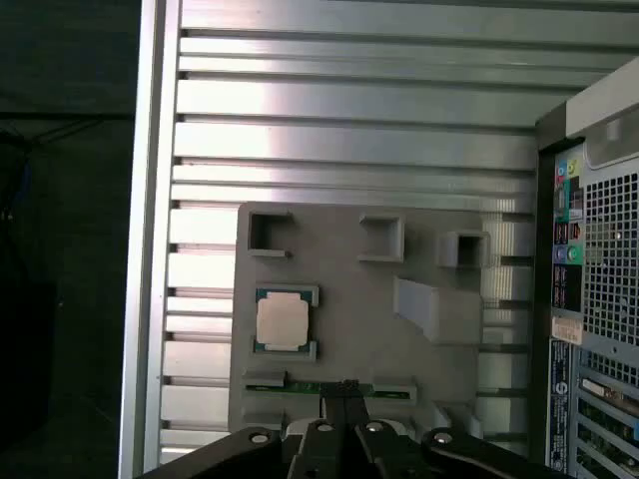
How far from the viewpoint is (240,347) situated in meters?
0.35

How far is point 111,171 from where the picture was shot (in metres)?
1.22

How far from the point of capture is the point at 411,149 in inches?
14.21

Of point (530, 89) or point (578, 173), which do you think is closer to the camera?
point (578, 173)

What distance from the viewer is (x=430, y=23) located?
0.36m

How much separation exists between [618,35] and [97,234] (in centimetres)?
129.0

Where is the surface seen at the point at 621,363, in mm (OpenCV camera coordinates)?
(213, 84, 274)

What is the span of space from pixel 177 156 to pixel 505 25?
327 mm

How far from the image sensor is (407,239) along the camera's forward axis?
352mm

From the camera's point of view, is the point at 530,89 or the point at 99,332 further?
the point at 99,332

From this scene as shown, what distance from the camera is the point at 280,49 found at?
14.35 inches

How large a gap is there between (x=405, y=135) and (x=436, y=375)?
0.713ft

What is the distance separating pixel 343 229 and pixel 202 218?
129 mm

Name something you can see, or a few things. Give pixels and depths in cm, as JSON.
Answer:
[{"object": "cpu", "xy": [282, 321], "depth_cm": 33.5}]

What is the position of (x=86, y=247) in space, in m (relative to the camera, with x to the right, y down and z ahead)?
(-0.712, 0.013, 1.212)

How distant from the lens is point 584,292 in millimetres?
298

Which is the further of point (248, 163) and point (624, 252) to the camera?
point (248, 163)

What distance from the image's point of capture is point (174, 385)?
1.166 ft
